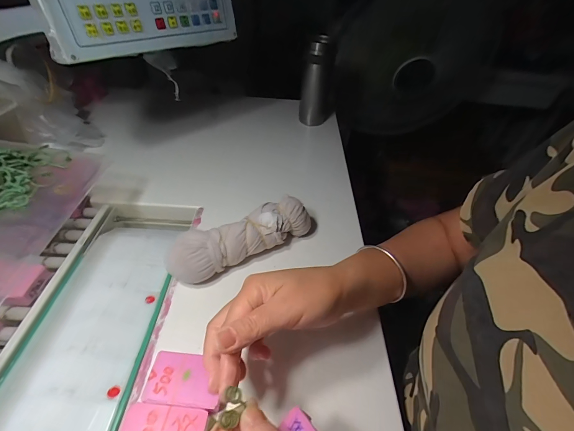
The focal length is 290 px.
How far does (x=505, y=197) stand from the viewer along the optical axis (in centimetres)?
25.3

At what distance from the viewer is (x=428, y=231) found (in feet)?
1.145

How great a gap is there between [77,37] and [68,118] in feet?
0.800

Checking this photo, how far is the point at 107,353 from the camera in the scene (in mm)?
295

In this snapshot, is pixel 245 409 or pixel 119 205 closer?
pixel 245 409

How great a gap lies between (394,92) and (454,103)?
26.8 centimetres

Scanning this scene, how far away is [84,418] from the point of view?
25.7cm

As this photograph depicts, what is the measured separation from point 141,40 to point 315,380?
18.12 inches

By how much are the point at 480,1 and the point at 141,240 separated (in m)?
0.968

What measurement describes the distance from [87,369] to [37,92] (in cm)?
45.8

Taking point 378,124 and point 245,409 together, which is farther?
point 378,124

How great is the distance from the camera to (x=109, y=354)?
295 millimetres

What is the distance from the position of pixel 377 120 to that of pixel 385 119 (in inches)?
1.05

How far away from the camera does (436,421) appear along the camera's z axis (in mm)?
216

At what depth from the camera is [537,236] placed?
0.647 ft

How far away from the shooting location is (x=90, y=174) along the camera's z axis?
0.452 meters

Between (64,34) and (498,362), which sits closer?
(498,362)

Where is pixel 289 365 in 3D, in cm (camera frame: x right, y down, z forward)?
(0.2, 15.8, 30.7)

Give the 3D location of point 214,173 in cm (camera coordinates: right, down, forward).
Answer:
(-18.6, -10.7, 74.5)

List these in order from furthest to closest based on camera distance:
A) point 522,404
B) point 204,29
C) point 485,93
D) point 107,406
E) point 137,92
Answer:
1. point 485,93
2. point 137,92
3. point 204,29
4. point 107,406
5. point 522,404

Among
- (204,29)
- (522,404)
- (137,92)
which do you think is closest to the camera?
(522,404)

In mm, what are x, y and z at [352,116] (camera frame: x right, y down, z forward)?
(226, -340, 997)

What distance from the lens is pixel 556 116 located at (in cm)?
128.1
